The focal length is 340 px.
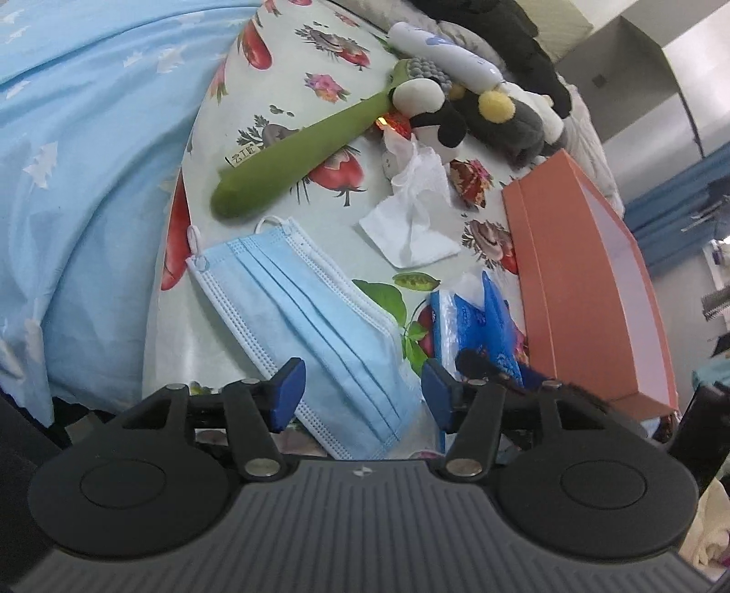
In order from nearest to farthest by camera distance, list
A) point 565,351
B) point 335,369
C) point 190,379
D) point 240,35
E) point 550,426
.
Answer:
point 550,426, point 190,379, point 335,369, point 240,35, point 565,351

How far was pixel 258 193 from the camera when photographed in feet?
0.72

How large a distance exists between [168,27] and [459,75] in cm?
41.1

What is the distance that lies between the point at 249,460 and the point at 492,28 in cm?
81.0

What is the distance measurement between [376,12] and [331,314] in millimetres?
612

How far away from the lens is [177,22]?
0.828 feet

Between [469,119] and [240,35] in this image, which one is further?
[469,119]

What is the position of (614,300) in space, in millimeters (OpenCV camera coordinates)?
(247, 14, 271)

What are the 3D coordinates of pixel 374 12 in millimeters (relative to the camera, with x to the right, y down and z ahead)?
(20, -524, 497)

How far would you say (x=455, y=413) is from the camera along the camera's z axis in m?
0.10

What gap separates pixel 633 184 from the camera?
1840mm

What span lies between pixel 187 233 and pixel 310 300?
8.6cm

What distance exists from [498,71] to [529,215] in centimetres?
23.1

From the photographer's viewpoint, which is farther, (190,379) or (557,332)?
(557,332)

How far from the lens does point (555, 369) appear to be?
0.31 m

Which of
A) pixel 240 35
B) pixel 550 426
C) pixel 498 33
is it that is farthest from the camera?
pixel 498 33

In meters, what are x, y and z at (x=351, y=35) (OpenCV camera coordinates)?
(-0.021, -0.402, 0.439)

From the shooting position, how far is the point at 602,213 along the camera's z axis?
472 millimetres

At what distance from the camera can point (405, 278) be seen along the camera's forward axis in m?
0.29

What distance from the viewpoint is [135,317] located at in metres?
0.17

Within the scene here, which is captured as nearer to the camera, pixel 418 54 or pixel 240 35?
pixel 240 35

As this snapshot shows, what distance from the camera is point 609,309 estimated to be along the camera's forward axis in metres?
0.27

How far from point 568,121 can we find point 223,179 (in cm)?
88.1
